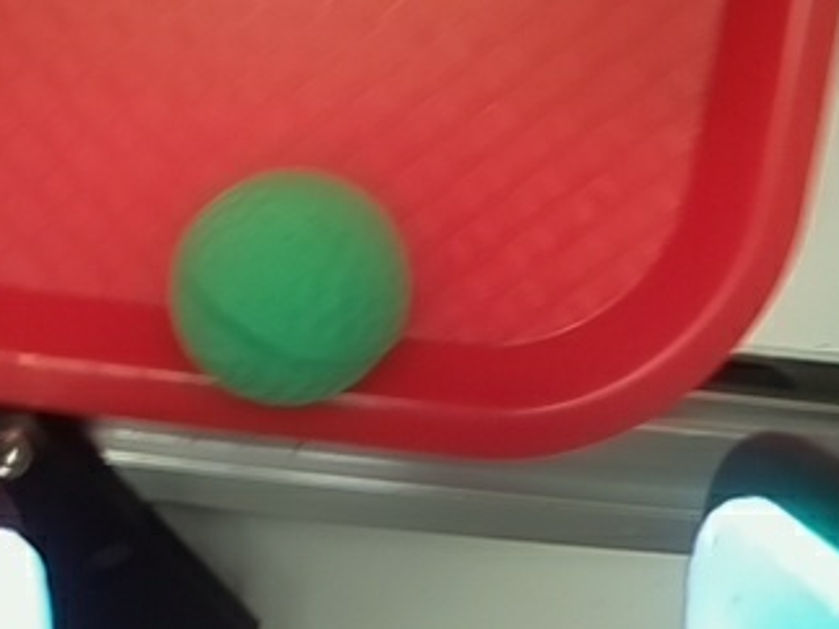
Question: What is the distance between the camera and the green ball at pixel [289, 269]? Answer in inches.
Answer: 5.4 inches

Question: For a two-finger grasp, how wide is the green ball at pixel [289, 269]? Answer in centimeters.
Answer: 4.0 centimeters

